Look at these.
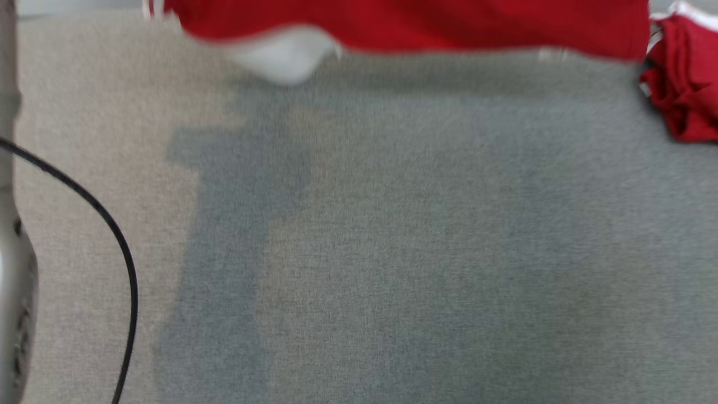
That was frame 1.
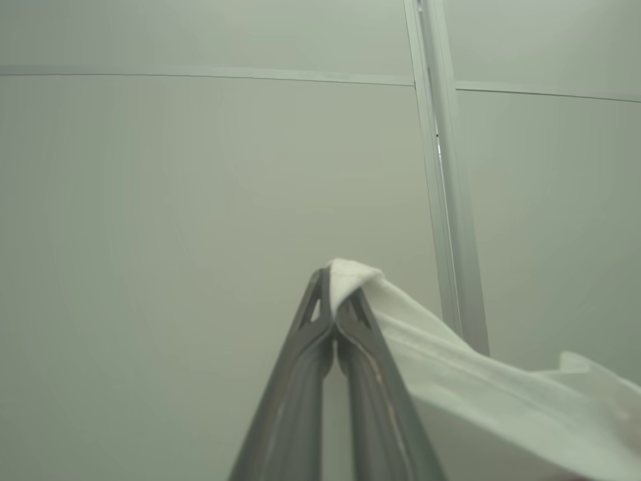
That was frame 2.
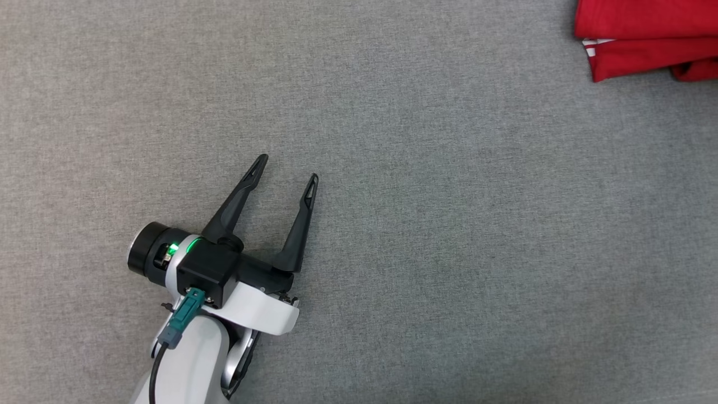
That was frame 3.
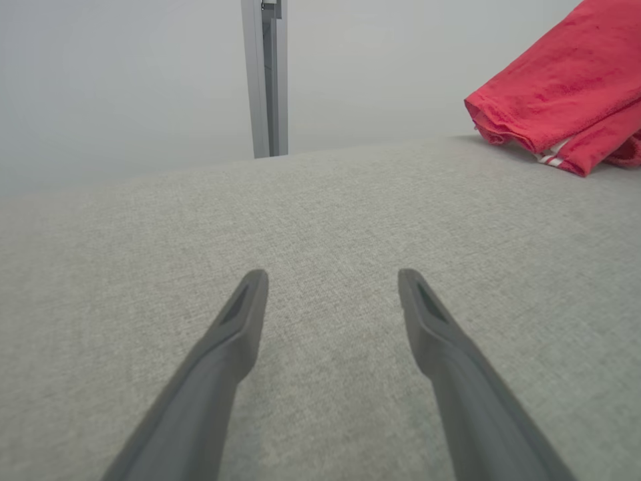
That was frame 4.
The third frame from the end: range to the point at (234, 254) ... 17.0 inches.
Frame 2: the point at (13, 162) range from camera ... 16.2 inches.
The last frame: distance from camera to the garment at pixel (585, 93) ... 11.5 inches.
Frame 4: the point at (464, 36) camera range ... 25.7 inches.
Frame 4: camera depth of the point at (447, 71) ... 26.6 inches.
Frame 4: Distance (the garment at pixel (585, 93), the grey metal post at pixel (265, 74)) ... 17.2 inches.
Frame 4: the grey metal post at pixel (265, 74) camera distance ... 21.2 inches.
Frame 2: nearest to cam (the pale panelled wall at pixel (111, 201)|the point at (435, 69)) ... The pale panelled wall at pixel (111, 201).
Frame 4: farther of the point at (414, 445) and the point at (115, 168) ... The point at (115, 168).
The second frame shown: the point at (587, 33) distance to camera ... 22.0 inches.
